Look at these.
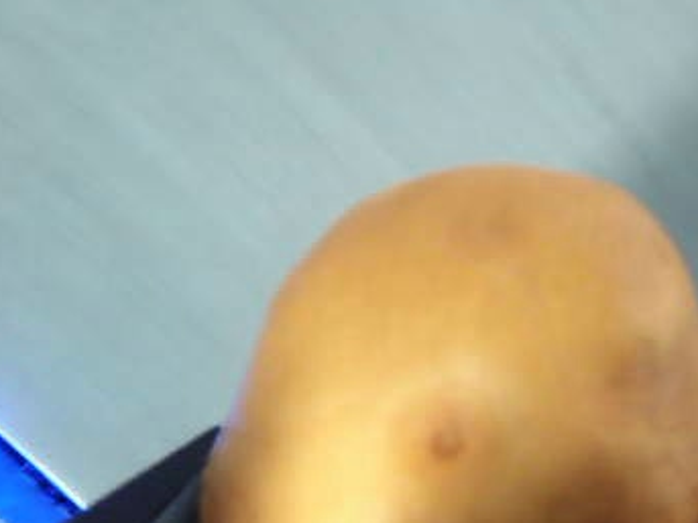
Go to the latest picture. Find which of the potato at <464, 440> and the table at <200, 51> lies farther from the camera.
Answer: The table is further away.
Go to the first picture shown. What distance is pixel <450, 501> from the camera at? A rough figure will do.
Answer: Approximately 82 mm.
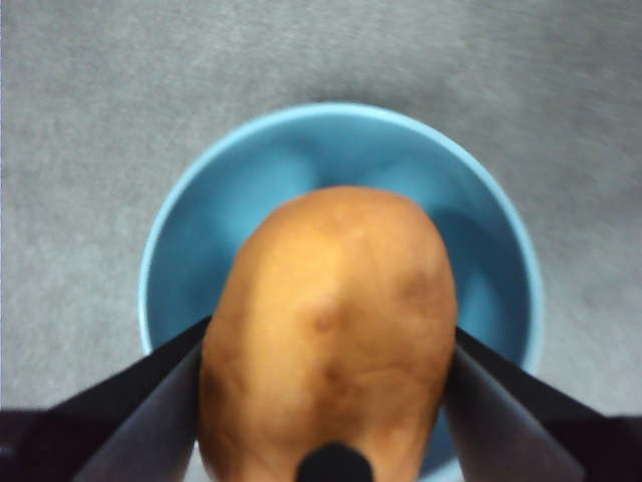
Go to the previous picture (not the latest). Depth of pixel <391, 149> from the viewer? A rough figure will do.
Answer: It's about 371 mm away.
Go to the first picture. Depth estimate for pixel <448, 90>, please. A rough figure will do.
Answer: Maybe 373 mm.
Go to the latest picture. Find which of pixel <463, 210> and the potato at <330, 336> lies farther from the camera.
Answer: It would be pixel <463, 210>.
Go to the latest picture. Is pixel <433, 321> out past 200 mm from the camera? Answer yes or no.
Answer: no
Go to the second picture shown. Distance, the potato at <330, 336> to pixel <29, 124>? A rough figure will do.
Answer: Somewhere around 188 mm.
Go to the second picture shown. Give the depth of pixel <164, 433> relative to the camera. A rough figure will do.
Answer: It's roughly 92 mm from the lens.
